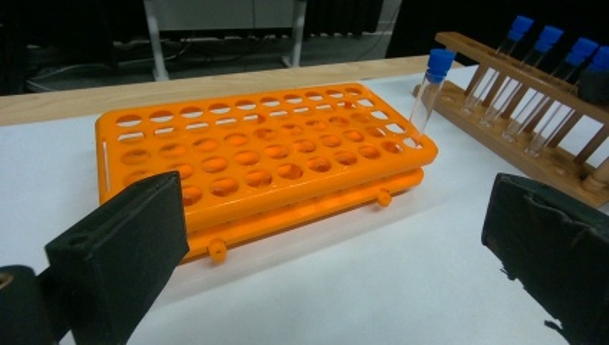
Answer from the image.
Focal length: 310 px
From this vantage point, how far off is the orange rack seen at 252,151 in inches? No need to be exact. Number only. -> 9
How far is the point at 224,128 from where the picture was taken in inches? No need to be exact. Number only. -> 9
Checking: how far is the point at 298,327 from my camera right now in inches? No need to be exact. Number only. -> 7
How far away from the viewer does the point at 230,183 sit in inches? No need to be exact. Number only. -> 8
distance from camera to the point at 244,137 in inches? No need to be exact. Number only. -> 9
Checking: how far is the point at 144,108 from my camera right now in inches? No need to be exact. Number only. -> 10
